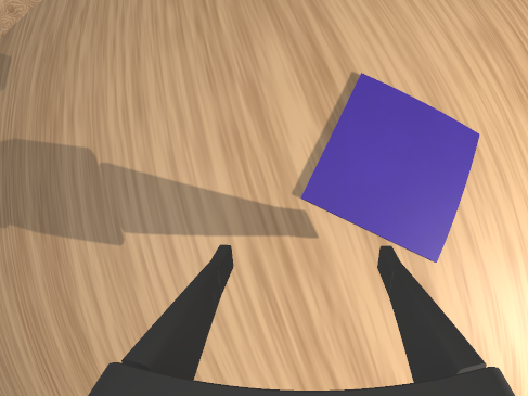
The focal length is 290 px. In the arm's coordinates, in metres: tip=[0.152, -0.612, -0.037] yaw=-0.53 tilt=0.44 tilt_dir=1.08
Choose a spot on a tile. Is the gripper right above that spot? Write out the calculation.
Tile: at (395, 167)
Where the gripper would land: (306, 253)
Error right in the image ~ 0.063 m
Error up in the image ~ 0.060 m
Image right, in the arm's axes = (cos(yaw), sin(yaw)) = (cos(-0.53), sin(-0.53)) = (0.863, -0.506)
Image up, in the arm's axes = (-sin(yaw), cos(yaw)) = (0.506, 0.863)
Move = error right * image right + error up * image up = 0.063 * (0.863, -0.506) + 0.060 * (0.506, 0.863) = (0.085, 0.020) m
New position = tip + move = (0.152, -0.612) + (0.085, 0.020) = (0.237, -0.592) m
Distance to move = sqrt(0.085**2 + 0.020**2) = 0.087 m
Lined up (within 0.02 m)? 0.087 >= 0.02, so no
